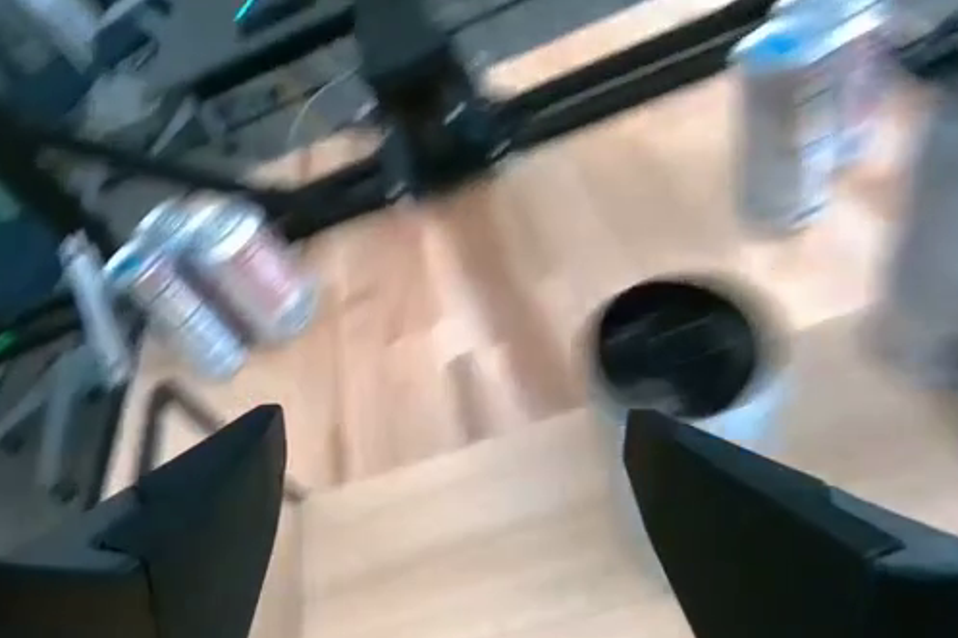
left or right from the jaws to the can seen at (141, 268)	left
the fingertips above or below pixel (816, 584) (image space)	above
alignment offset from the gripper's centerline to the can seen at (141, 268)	left 22.1cm / down 7.3cm
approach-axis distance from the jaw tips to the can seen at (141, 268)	36.8cm
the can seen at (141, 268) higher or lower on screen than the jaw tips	higher
